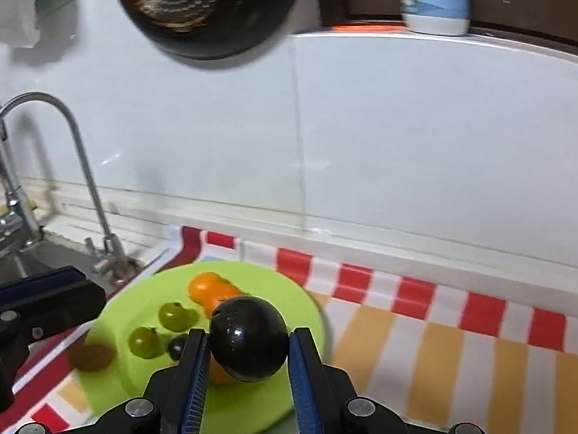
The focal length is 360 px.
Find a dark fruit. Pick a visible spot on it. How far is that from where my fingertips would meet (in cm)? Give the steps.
Where the fingertips would meet: pixel (251, 341), depth: about 12.9 cm
Dark fruit: pixel (248, 336), depth: about 11.3 cm
Ahead = object depth - fingertip depth = 11.3 - 12.9 = -1.6 cm
Right of the fingertips: about -0.1 cm
Down from the fingertips: about -0.6 cm
Total distance = sqrt(ahead^2 + right^2 + down^2) = sqrt((-1.6)^2 + (-0.1)^2 + (-0.6)^2) = 1.7 cm
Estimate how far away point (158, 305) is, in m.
0.360
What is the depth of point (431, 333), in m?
0.294
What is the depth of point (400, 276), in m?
0.334
